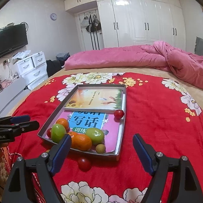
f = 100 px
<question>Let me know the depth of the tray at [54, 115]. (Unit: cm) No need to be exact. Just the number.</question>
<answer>29</answer>
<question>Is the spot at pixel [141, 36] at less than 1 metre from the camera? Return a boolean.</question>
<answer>False</answer>
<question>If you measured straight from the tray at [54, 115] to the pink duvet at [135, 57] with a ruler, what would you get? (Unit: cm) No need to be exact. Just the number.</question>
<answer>68</answer>
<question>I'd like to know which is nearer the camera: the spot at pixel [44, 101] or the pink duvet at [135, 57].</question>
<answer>spot at pixel [44, 101]</answer>
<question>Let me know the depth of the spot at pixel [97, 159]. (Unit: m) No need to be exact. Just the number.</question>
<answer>0.18</answer>
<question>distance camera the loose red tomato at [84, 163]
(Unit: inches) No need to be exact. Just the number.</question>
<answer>7</answer>
